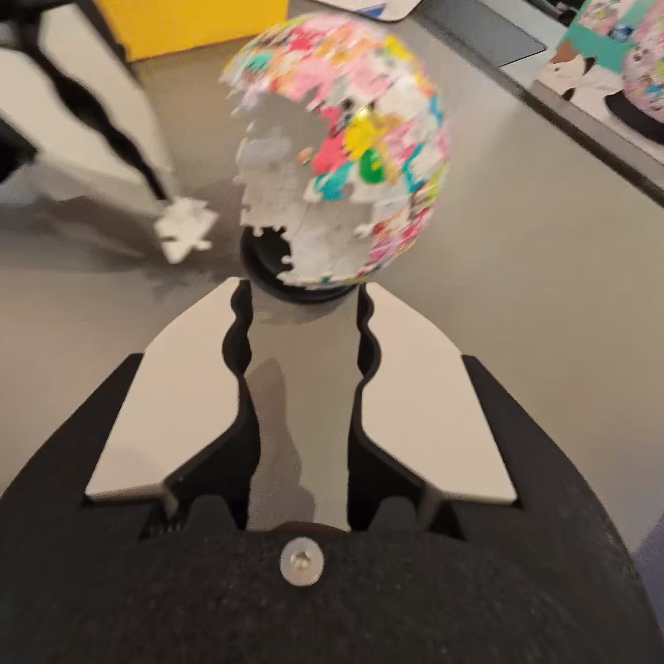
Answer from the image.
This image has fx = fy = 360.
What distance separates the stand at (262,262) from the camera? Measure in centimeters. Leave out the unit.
23.0

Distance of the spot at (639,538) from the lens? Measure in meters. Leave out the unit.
0.210

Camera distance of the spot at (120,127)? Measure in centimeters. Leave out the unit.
15.9

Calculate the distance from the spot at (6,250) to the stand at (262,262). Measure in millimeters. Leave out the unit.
166

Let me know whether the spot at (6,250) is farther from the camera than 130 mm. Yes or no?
yes

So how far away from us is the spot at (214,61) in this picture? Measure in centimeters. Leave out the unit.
32.6

